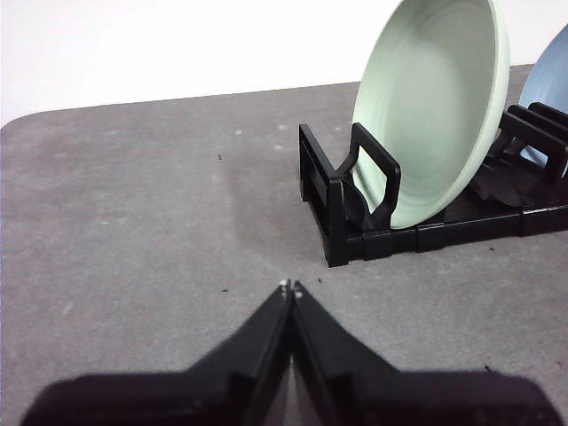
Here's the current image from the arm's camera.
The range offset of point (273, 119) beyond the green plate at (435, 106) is 28.5 cm.
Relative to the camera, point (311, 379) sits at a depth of 8.6 cm.
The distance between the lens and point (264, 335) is 9.3 cm.
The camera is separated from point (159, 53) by 68.8 cm.
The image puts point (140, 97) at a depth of 71.8 cm.
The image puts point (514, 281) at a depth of 30.0 cm.
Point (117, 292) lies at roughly 30.8 cm from the camera.
